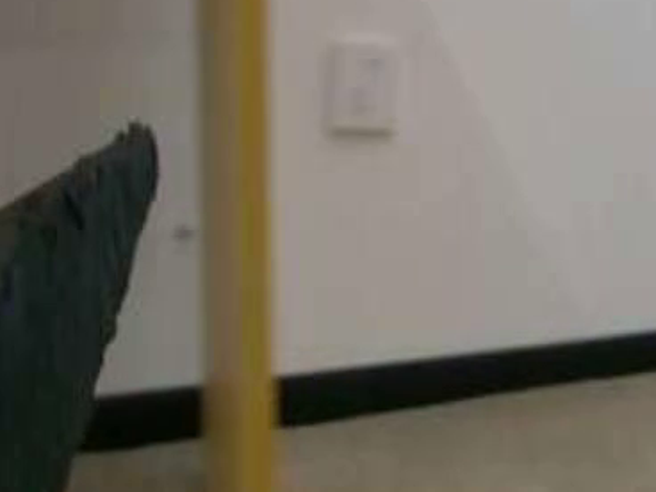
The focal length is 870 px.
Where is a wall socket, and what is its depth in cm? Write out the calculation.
Location: (362, 90)
Endpoints: (326, 84), (395, 87)
Span in pixels = sqrt((395 - 326)**2 + (87 - 84)**2) = 69 px
Physical span ~ 8.9 cm
Depth = focal length * physical span / span in pixels = 870 * 8.9 / 69 = 112.2 cm
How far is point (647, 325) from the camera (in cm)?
128.5
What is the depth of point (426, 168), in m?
1.15
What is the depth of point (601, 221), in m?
1.24
